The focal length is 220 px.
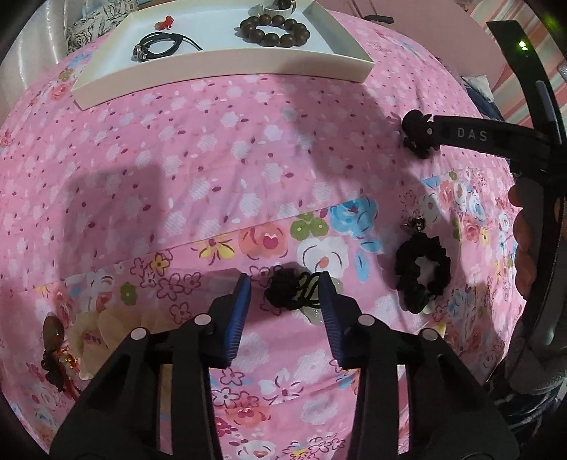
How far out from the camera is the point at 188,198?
0.138 metres

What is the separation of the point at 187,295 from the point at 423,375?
127 mm

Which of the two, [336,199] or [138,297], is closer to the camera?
[138,297]

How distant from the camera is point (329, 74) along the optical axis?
195 mm

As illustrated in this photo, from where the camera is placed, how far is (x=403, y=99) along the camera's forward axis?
218 millimetres

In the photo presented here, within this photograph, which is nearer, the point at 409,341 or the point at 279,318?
the point at 409,341

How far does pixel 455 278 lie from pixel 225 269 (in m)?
0.199

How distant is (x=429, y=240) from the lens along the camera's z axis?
0.153m

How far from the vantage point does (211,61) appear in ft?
0.502

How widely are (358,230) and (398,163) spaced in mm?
88

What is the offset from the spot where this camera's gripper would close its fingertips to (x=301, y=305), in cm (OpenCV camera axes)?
(1.1, 1.4, -0.2)

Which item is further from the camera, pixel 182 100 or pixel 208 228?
pixel 182 100

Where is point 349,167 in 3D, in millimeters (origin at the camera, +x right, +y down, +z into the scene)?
(53, -47, 167)

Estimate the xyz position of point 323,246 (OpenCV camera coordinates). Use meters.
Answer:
(0.026, 0.014, 0.145)

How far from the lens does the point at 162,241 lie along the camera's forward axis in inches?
4.99

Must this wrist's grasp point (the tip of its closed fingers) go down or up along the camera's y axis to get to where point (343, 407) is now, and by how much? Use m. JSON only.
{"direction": "down", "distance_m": 0.096}

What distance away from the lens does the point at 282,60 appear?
0.170 metres

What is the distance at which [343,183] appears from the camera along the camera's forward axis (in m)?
0.162

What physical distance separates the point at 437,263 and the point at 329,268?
0.356 feet

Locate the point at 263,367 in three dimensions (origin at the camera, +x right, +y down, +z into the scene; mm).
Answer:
(-12, 88, 115)

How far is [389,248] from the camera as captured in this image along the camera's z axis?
15.4 cm

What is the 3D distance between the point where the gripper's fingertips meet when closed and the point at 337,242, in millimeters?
47

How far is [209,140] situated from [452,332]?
0.279 meters

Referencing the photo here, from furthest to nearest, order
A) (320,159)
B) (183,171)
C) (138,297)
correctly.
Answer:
(320,159), (183,171), (138,297)

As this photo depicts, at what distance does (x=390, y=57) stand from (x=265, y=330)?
40.2 cm

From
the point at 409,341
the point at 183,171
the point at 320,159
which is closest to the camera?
the point at 409,341

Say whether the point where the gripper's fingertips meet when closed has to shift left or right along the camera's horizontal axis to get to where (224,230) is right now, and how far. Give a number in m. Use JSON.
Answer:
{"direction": "left", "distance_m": 0.037}
